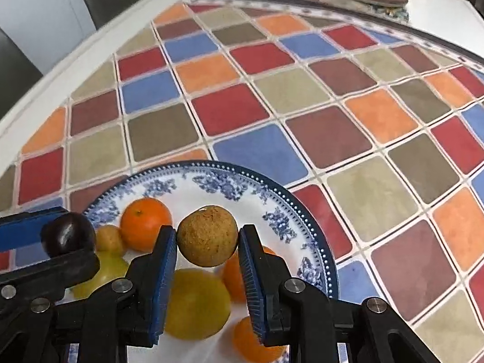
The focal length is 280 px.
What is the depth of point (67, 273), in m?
0.108
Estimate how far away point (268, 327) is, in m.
0.066
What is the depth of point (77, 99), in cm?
35.2
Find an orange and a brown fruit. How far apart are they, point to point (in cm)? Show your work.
Orange: at (144, 217), depth ≈ 19.2 cm
Brown fruit: at (209, 231), depth ≈ 11.3 cm
Offset in the image plane ≈ 4.7 cm
Depth offset = 19.2 - 11.3 = 7.9 cm
Distance = sqrt(offset in the image plane^2 + depth offset^2) = sqrt(4.7^2 + 7.9^2) = 9.2 cm
